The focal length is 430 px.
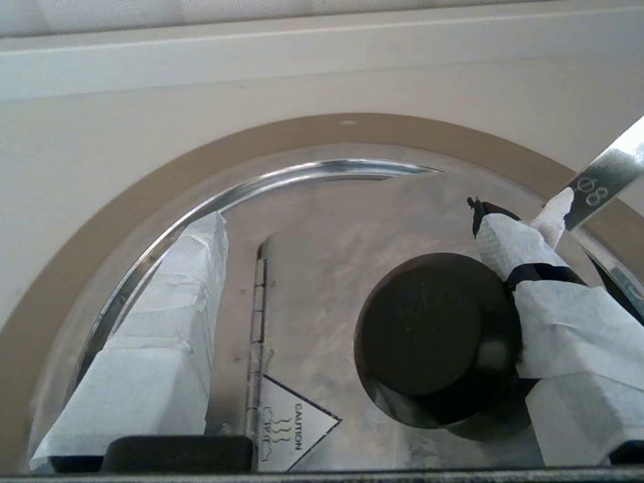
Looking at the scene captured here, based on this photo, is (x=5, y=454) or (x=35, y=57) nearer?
(x=5, y=454)

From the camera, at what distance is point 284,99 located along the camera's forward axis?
257 millimetres

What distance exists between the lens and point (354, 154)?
21.9cm

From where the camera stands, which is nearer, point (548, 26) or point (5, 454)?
point (5, 454)

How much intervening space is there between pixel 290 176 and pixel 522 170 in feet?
0.376

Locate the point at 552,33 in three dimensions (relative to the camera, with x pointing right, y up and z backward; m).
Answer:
(0.147, 0.133, -0.276)

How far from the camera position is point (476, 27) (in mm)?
267

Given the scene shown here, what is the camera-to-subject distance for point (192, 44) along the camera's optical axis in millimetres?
252

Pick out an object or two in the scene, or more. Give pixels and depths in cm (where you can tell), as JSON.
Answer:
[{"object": "dull grey-brown collar", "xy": [51, 282], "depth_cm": 18.2}, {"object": "triangle caution emblem", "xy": [294, 422]}, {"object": "stainless lid", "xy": [319, 228]}]

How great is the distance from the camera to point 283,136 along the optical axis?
226mm

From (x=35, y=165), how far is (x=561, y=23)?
12.67 inches

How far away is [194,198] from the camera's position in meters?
0.203

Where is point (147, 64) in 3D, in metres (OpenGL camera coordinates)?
(-0.105, 0.106, -0.256)

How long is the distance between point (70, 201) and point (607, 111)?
303mm

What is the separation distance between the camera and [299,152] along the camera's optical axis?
0.219 metres

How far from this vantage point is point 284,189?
211mm

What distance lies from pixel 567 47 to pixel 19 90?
0.347 meters
